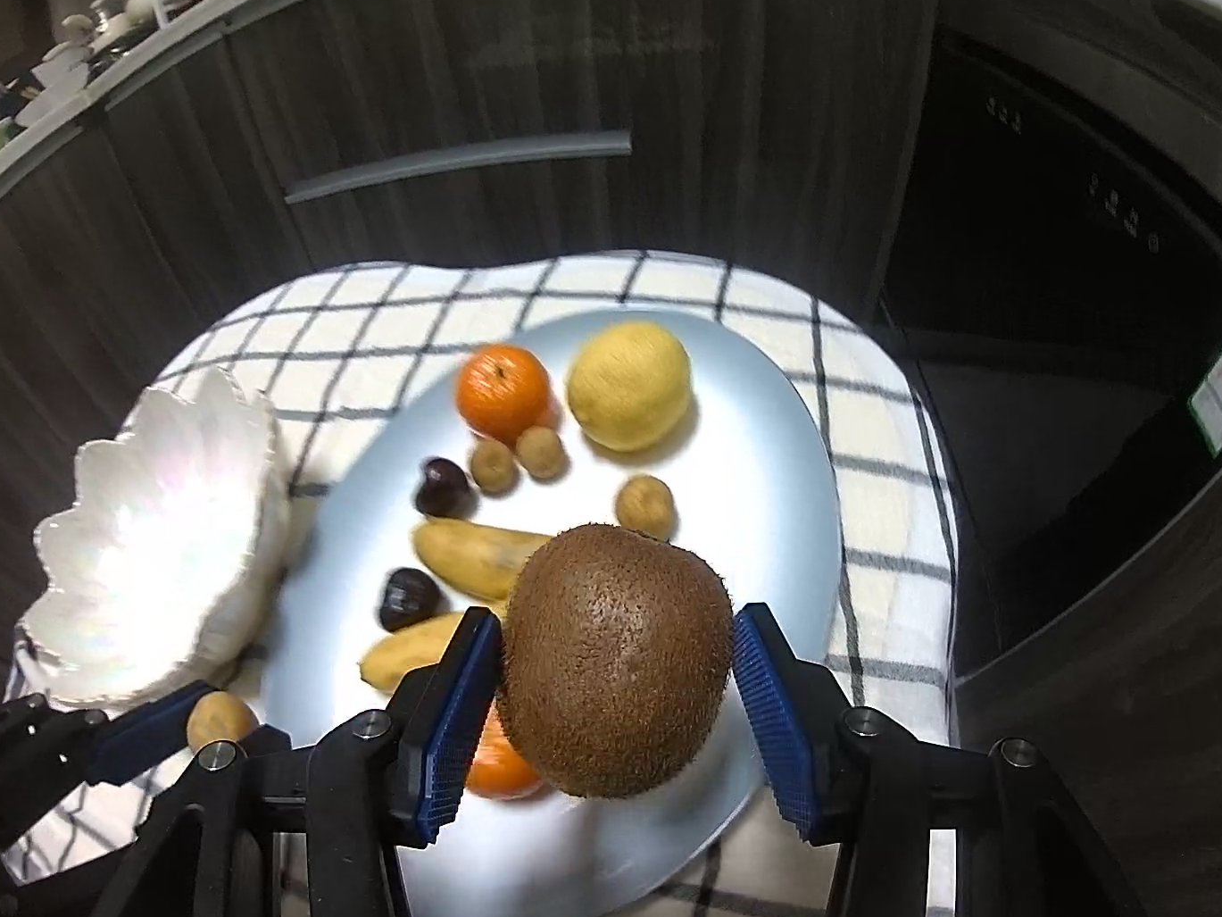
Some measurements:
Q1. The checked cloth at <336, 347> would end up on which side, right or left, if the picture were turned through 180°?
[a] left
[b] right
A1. [b]

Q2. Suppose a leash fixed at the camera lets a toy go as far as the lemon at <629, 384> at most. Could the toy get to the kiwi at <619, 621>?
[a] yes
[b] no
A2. [a]

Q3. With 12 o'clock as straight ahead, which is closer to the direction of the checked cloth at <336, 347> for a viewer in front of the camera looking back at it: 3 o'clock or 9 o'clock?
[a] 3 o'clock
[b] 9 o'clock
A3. [a]

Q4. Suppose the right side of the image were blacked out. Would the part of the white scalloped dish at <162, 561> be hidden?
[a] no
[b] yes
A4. [a]

